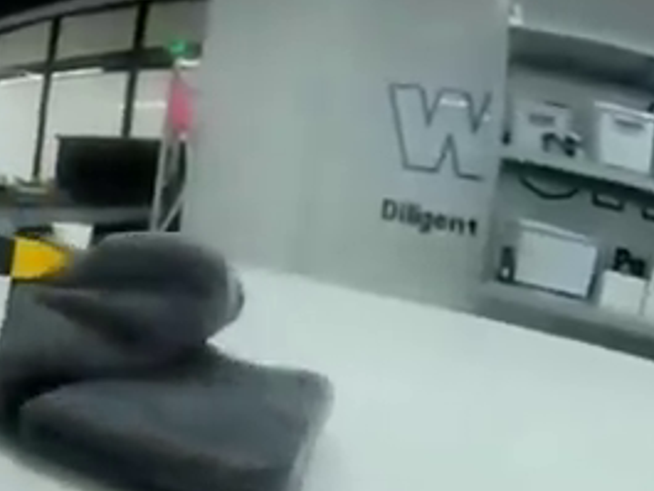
Relative to the camera, point 260,255 sits at a depth of 2.9 m.
From the look of it, point 62,151 is 3.8 m from the camera.
Seen from the camera, point 586,265 lies at a depth of 2.2 m.
In camera coordinates, point 403,356 has a depth of 0.7 m.
Between point 324,151 and point 282,287, the more distant from the lens is point 324,151.
Measured from the camera, point 499,94 is 2.0 m away.
The direct distance between point 282,287 and point 62,151 works out to 3.6 m.
